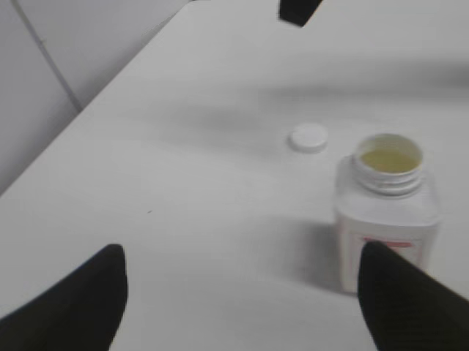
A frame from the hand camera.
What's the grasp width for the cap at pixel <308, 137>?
about 3.9 centimetres
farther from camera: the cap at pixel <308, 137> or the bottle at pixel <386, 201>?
the cap
